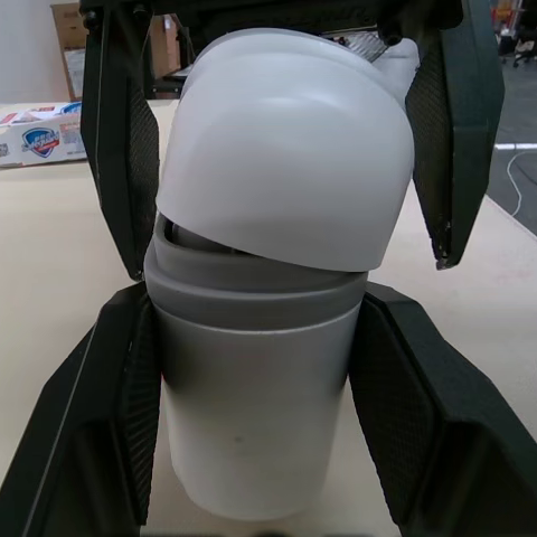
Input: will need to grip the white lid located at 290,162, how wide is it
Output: 3.9 cm
